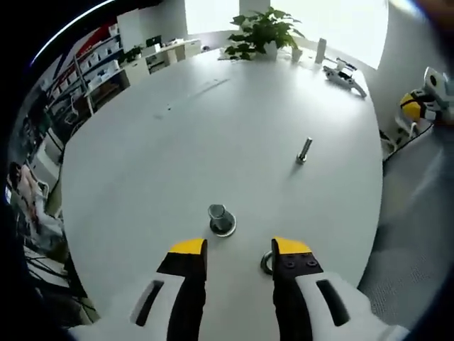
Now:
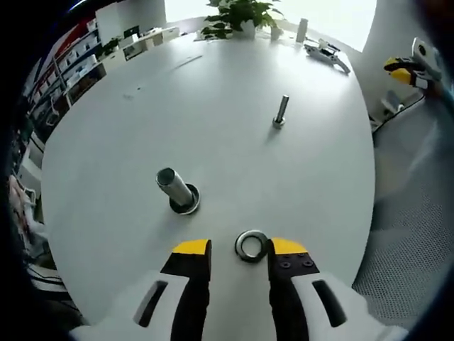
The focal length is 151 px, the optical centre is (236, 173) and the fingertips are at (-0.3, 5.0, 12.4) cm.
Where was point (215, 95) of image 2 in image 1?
[242, 124]
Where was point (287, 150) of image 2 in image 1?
[307, 184]
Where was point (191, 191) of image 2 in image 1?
[229, 219]
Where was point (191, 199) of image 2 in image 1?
[229, 225]
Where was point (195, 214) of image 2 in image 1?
[230, 237]
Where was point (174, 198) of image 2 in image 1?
[217, 224]
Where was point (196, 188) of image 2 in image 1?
[232, 216]
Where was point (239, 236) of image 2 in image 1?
[264, 254]
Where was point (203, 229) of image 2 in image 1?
[236, 249]
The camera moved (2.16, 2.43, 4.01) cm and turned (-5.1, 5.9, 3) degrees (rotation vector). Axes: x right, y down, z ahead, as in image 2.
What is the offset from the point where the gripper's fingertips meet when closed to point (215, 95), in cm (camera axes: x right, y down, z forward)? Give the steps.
Match in image 1: (242, 124)
Lens distortion: too large to triangulate
Depth ≈ 26.7 cm
Right of the camera ≈ -4.2 cm
Down from the camera ≈ -15.4 cm
From the fingertips = (right, down, depth) - fingertips = (-4.2, -15.4, 26.7) - (-0.3, 5.0, 12.4) = (-3.9, -20.4, 14.3) cm
Would closing now pinch that exact spot? no
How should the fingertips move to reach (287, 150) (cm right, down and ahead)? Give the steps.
Match in image 1: (307, 184)
Lens distortion: too large to triangulate
Depth ≈ 20.7 cm
Right of the camera ≈ 7.4 cm
Down from the camera ≈ -3.3 cm
From the fingertips = (right, down, depth) - fingertips = (7.4, -3.3, 20.7) - (-0.3, 5.0, 12.4) = (7.7, -8.3, 8.3) cm
Would closing now pinch that exact spot? no
